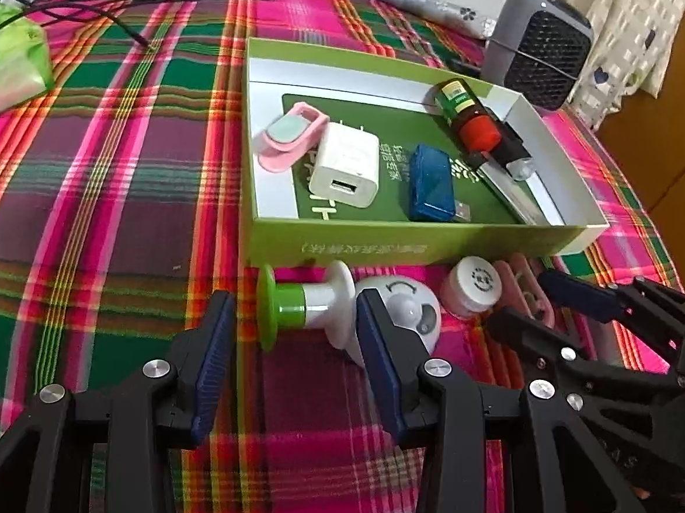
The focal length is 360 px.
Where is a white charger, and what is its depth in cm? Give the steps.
Location: (347, 156)
Endpoints: (317, 157), (378, 173)
Span in pixels = sqrt((378 - 317)**2 + (173 - 157)**2) = 63 px
True span ~ 3.1 cm
Depth = focal length * true span / span in pixels = 360 * 3.1 / 63 = 17.7 cm
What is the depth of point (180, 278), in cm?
14.3
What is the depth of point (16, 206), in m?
0.145
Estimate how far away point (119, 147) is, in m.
0.183
